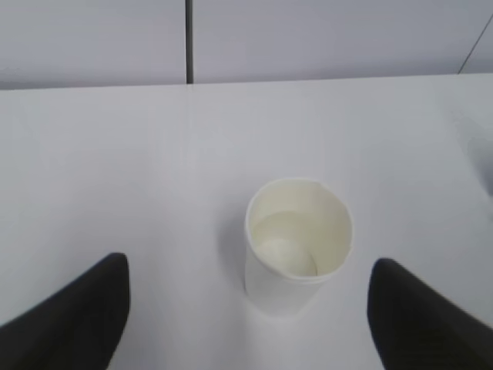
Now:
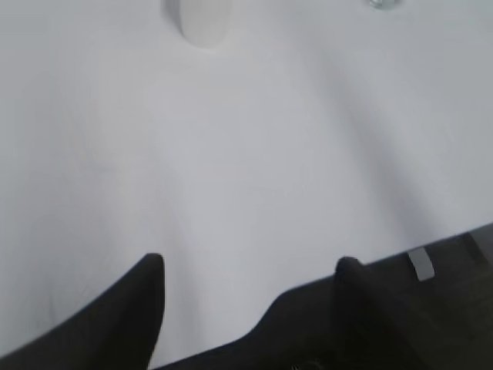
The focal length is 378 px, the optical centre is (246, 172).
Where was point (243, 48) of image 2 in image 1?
[331, 317]
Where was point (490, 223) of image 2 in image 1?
out of view
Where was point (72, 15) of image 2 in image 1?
[85, 255]
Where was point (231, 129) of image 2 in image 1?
out of view
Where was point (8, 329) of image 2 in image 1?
out of view
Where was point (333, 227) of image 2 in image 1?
out of view
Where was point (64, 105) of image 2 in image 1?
out of view
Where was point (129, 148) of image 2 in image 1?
out of view
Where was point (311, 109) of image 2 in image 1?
out of view
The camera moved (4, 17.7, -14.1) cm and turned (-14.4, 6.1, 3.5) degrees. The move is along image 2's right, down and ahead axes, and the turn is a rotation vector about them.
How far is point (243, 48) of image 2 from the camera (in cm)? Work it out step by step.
Same point in image 1: (331, 317)
Lens distortion: small
With the camera's turn undone = (331, 317) rotated by (14.4, -6.1, -3.5) degrees = (291, 210)
Disparity in y = 210 - 48 = 162 px
Pixels from centre = 210 - 172 = 38 px
Depth = (focal length × move down - pixels from centre × move ahead) / disparity = (378 × 17.7 - 38 × (-14.1)) / 162 = (6690.6 - (-535.8)) / 162 = 7226.4 / 162 = 44.6 cm
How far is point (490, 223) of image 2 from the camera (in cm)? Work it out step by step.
Same point in image 1: out of view, so can't triangulate
Depth ≈ 39.3 cm
